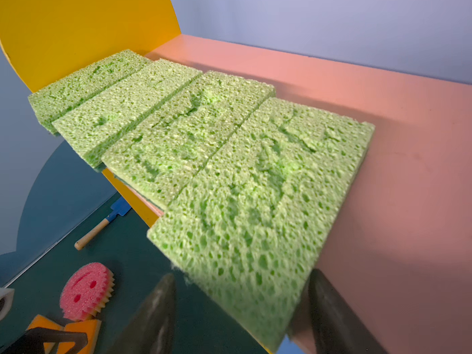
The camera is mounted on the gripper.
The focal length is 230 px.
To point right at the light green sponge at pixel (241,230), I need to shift 0.3 cm right and 1.4 cm up.
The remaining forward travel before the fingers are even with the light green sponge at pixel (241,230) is 1.4 cm.
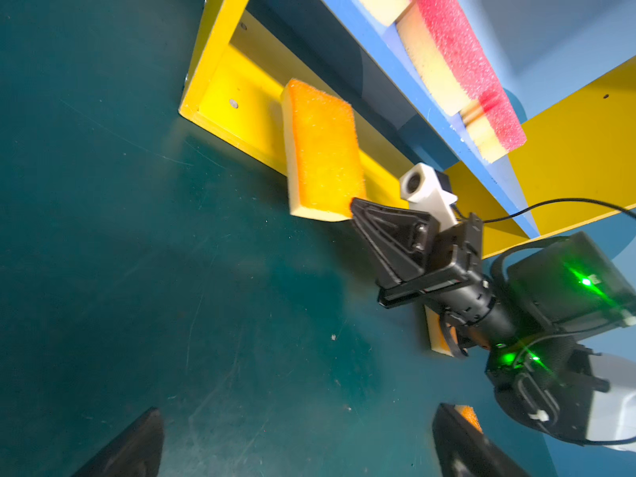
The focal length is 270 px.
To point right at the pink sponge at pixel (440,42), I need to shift 11.6 cm right and 13.7 cm up.
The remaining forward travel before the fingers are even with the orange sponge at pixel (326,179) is 16.4 cm.
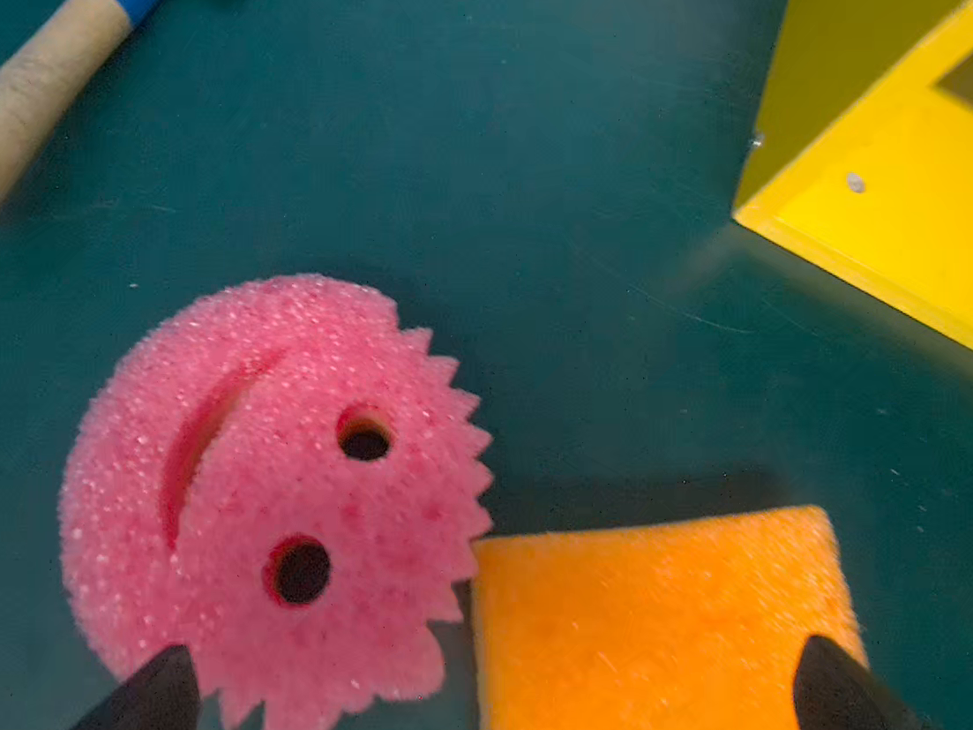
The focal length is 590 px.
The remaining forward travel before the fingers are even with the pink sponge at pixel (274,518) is 4.3 cm.
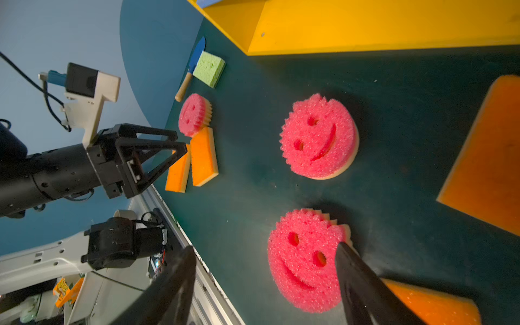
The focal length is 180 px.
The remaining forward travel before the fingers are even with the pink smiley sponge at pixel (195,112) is 38.0 cm.
